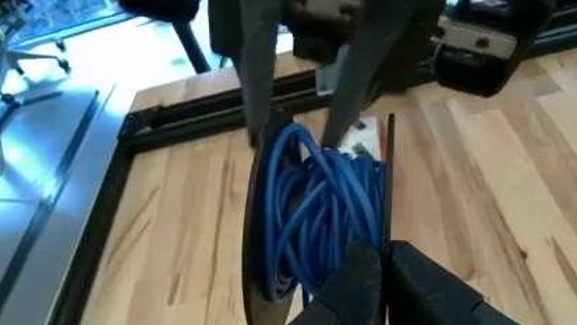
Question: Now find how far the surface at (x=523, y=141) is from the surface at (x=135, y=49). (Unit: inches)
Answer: Roughly 123.1 inches in a straight line.

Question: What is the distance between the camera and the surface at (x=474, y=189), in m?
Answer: The surface at (x=474, y=189) sits about 0.447 meters away.

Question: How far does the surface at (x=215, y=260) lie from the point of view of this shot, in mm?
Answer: 485 millimeters or so.

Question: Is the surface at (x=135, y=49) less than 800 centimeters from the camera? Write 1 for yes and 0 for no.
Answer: 1

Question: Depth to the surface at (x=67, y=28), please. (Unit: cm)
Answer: Roughly 343.0 centimeters.

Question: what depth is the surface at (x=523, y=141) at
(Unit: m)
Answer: 0.474 meters, roughly.

